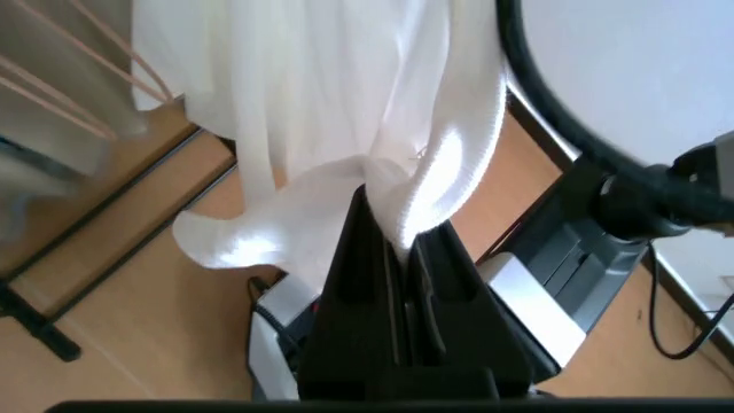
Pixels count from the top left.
Of the two, the spot at pixel x=709, y=269 and the spot at pixel x=118, y=334, which is closest to the camera?
A. the spot at pixel x=118, y=334
B. the spot at pixel x=709, y=269
A
Of the two, the spot at pixel x=41, y=130 and the spot at pixel x=104, y=141, which is closest to the camera?
A. the spot at pixel x=104, y=141
B. the spot at pixel x=41, y=130
B
Of the two, the spot at pixel x=571, y=93 and the spot at pixel x=93, y=140, which is closest to the camera?
A. the spot at pixel x=571, y=93
B. the spot at pixel x=93, y=140
B
how far away is the spot at pixel x=567, y=28 from the camera in this shot
A. 754 mm
B. 1222 mm
B
How far is the spot at pixel x=571, y=93 away from the spot at pixel x=567, y=28?
A. 249 mm
B. 481 mm
C. 66 mm
D. 128 mm
A
For the log: distance between the spot at pixel x=104, y=141 and the spot at pixel x=93, y=140?
A. 309 mm
B. 148 mm
C. 71 mm
D. 34 mm
C
The spot at pixel x=709, y=269 to the spot at pixel x=41, y=130, how far?
A. 2209 mm
B. 4534 mm
A
